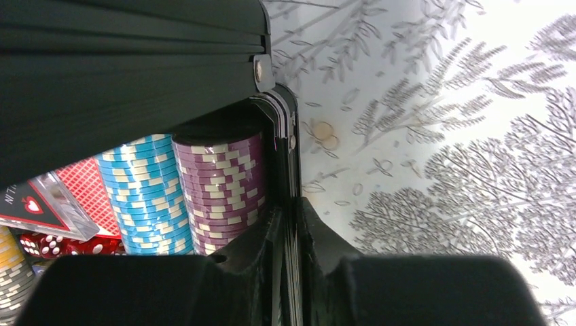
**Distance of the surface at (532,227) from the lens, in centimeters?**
14.7 cm.

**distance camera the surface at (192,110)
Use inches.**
3.2 in.

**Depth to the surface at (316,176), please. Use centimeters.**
16.1 cm.

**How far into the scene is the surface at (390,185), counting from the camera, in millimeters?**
154 mm.

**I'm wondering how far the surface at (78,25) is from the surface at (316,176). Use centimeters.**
12.6 cm.

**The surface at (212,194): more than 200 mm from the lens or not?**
No.

